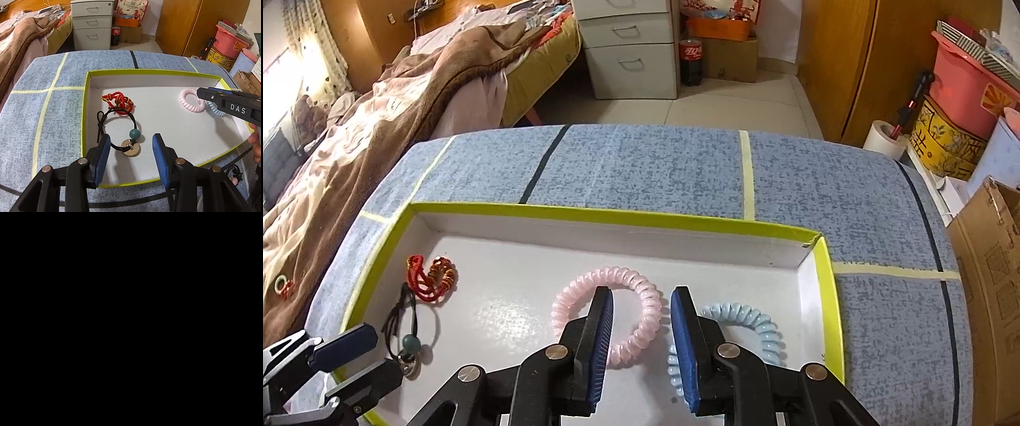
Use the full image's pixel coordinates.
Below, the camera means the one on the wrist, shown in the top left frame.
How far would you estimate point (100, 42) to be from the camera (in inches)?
44.76

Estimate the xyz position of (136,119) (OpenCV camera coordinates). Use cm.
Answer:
(0.9, 1.8, 16.9)

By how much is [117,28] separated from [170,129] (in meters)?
1.36

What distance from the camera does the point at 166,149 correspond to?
0.295 ft

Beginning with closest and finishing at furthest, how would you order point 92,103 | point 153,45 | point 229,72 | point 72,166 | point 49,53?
point 72,166 → point 92,103 → point 49,53 → point 229,72 → point 153,45

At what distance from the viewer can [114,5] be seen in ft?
3.50

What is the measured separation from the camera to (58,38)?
29.29 inches

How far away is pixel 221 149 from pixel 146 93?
15.6 centimetres

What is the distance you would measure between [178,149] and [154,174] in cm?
4.7

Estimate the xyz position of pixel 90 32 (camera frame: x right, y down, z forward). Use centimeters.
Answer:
(-38.8, -70.7, 101.8)

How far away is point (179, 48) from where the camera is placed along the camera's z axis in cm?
98.1

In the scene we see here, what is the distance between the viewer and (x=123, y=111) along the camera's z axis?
16.4cm

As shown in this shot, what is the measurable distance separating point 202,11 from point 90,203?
112.7cm

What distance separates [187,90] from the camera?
21.2 cm

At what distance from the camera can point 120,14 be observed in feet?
3.74

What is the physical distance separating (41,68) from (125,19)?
4.281 ft

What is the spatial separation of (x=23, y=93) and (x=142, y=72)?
218 millimetres

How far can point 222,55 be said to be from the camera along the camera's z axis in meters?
0.75

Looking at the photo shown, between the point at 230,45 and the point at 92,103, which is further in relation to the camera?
the point at 230,45

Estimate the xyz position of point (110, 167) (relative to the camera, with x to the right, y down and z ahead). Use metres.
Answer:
(-0.021, 0.067, 0.125)

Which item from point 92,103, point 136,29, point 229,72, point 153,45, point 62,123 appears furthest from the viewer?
point 153,45

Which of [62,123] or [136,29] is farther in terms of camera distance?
[136,29]

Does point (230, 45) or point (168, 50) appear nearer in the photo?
point (230, 45)
